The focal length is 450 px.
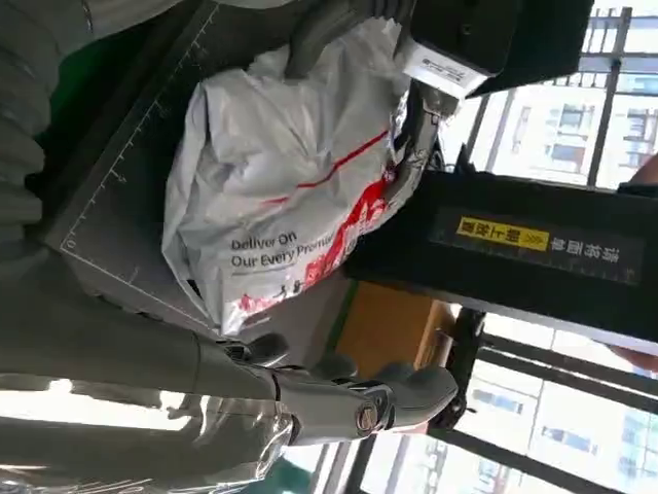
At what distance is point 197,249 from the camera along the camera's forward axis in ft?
0.88

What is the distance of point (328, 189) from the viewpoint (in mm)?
292

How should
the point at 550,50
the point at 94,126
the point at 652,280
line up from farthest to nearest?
1. the point at 550,50
2. the point at 652,280
3. the point at 94,126

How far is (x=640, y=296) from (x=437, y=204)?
0.717 ft

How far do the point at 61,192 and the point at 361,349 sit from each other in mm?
469

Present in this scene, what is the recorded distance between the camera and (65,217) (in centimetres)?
23.2

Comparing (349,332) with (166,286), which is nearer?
(166,286)

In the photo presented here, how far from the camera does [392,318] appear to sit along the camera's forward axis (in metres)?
0.62

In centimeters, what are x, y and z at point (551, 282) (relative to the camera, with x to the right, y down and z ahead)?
(22.0, 3.5, 43.2)

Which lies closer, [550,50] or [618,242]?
[618,242]

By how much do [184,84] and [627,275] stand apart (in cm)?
41.2

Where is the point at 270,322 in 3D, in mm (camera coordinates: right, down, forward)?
(-54, 71, 419)

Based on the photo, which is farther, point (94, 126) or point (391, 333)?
point (391, 333)

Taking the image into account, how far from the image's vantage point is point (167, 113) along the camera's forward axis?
27.3 cm

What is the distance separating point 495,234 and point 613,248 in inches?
4.37

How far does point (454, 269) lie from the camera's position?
0.47 metres

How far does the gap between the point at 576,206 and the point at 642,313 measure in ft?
0.40

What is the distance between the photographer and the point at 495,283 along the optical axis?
0.45m

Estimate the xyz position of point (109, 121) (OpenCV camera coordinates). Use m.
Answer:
(-0.122, -0.069, 0.249)

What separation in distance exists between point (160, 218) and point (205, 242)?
0.04 metres

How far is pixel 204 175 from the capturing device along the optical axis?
25.8 centimetres

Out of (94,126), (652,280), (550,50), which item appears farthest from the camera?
(550,50)

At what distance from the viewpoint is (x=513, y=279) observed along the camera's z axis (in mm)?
447
